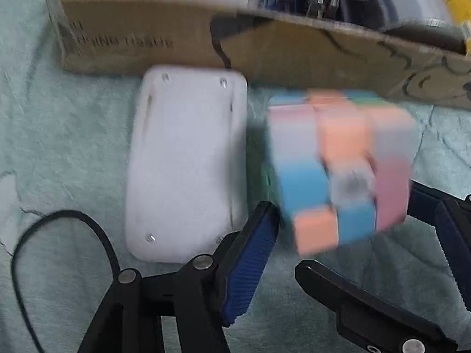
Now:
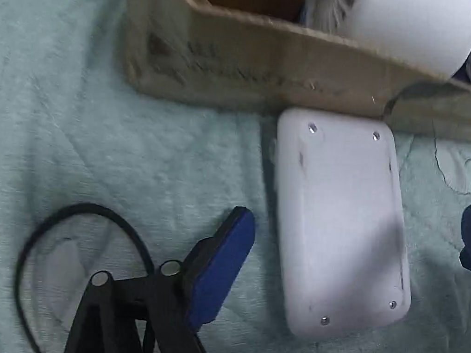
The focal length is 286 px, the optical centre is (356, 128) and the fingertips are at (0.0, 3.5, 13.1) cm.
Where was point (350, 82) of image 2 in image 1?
[166, 31]
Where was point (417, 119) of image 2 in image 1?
[273, 67]
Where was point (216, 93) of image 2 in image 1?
[99, 60]
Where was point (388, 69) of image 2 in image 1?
[182, 11]
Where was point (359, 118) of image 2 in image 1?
[212, 69]
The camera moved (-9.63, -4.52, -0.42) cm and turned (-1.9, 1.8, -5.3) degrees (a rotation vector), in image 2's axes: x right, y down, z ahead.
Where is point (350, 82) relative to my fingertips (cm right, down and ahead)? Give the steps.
Same point in image 1: (166, 31)
Lens distortion: too large to triangulate
Depth ~ 12.0 cm
Right of the camera = (x - centre x) * depth / focal length = (350 - 356) * 12.0 / 286 = -0.3 cm
Down from the camera = (y - centre y) * depth / focal length = (82 - 128) * 12.0 / 286 = -1.9 cm
Offset = (right, down, depth) - fingertips = (-0.3, -1.9, 12.0) - (0.0, 3.5, 13.1) = (-0.3, -5.4, -1.1) cm
Between the fingers? no
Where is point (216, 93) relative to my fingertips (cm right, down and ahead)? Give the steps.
Same point in image 1: (99, 60)
Lens distortion: too large to triangulate
Depth ~ 11.8 cm
Right of the camera ~ -6.4 cm
Down from the camera ~ -1.6 cm
Offset = (right, down, depth) - fingertips = (-6.4, -1.6, 11.8) - (0.0, 3.5, 13.1) = (-6.4, -5.1, -1.3) cm
Between the fingers? no
